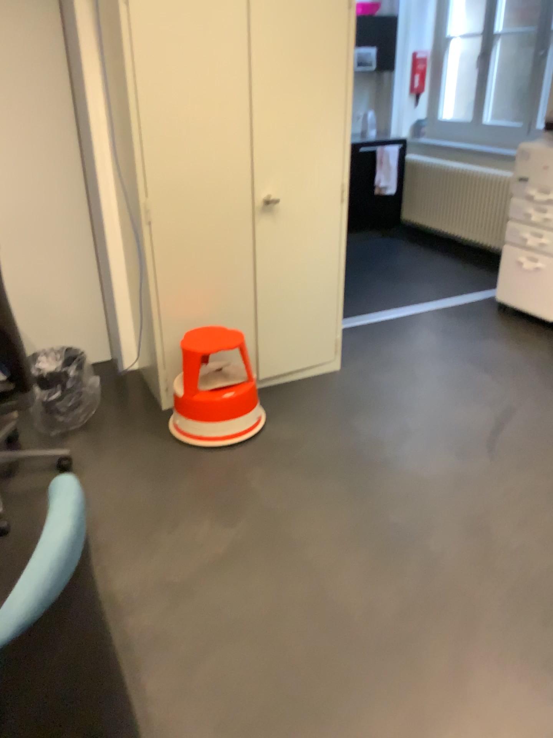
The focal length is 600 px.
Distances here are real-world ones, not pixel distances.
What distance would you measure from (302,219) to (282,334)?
1.91 feet

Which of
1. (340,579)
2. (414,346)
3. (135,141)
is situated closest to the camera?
(340,579)

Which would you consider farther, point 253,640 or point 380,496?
point 380,496

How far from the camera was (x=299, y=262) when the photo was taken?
2949 millimetres

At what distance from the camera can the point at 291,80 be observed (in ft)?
8.41

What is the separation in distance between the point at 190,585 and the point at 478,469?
1248 millimetres

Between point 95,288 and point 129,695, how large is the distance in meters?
2.52

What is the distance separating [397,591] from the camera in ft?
6.17

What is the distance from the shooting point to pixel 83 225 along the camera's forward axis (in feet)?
10.2

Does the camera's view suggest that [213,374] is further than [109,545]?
Yes

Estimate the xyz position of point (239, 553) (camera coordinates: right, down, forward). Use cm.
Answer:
(-12, 65, 204)

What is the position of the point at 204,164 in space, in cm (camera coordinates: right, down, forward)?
(-30, -83, 256)

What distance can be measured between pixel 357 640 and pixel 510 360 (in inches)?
83.6

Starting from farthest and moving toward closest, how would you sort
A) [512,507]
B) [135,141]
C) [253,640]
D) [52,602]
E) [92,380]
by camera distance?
[92,380], [135,141], [512,507], [253,640], [52,602]

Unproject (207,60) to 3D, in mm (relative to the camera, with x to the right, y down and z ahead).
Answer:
(-270, -1191, 2398)

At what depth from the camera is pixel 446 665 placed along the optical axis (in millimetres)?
1641

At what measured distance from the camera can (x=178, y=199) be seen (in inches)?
101

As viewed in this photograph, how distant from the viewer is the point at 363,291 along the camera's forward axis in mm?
4375

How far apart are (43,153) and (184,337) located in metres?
1.20

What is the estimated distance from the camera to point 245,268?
285 centimetres

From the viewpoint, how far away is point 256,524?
2.18 m

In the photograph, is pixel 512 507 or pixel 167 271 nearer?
pixel 512 507

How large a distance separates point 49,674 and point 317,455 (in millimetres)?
1846
